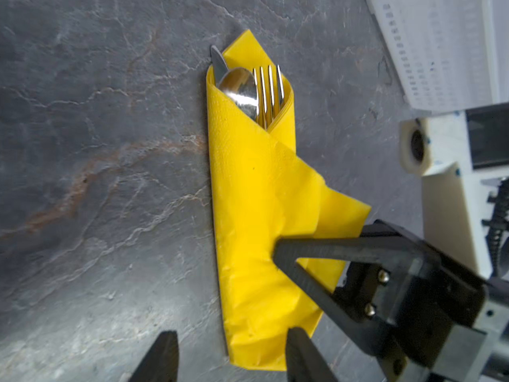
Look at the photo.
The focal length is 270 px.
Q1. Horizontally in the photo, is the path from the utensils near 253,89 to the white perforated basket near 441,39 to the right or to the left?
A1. right

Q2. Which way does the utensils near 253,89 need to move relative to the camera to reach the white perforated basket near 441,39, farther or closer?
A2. farther

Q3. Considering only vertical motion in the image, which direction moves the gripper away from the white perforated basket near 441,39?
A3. down

